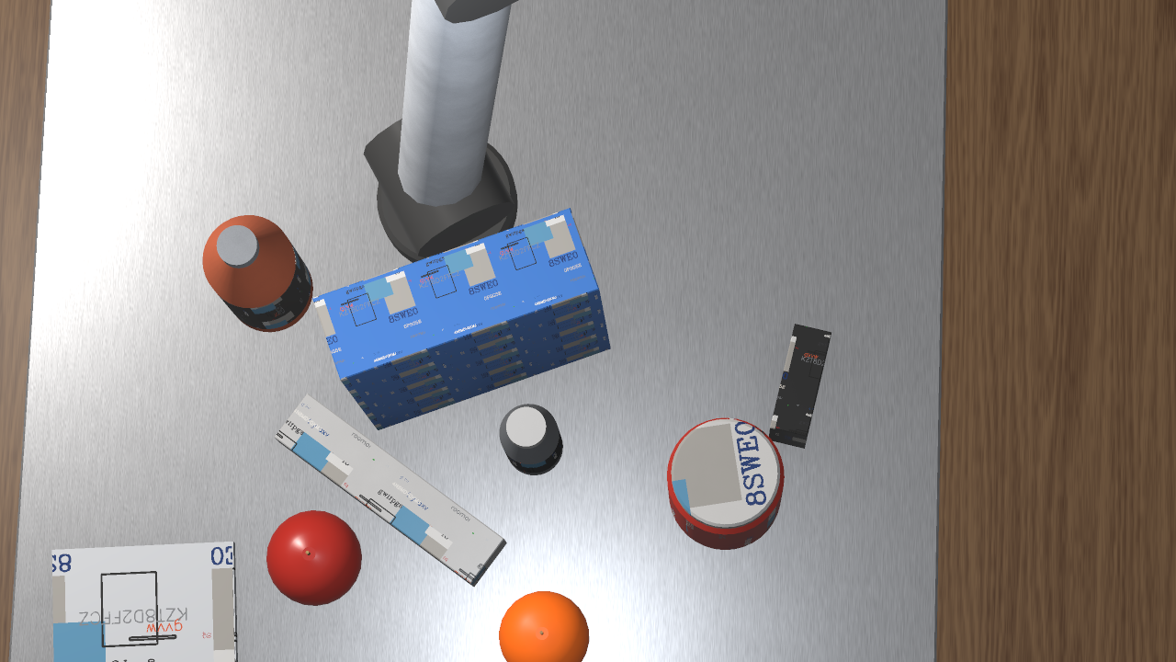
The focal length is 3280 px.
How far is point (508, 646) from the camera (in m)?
2.49
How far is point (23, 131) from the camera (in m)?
3.41
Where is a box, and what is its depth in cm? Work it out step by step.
Location: (390, 490)
Opposite edges: (291, 415), (490, 564)
Apparent size = √((490 - 291)² + (564 - 415)²) = 249 px
True size ≈ 19.4 cm
Distance from the camera = focal length · true size / apparent size = 3280 · 19.4 / 249 = 255.6 cm
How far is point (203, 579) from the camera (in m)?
2.55
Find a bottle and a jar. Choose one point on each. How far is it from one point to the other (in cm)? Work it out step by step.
Bottle: pixel (257, 273), depth ≈ 244.3 cm
Jar: pixel (725, 483), depth ≈ 241.8 cm
Offset in the image plane ≈ 38.1 cm
Depth offset = 244.3 - 241.8 = 2.5 cm
Straight-line distance = √(offset in the image plane² + depth offset²) = √(38.1² + 2.5²) = 38.2 cm
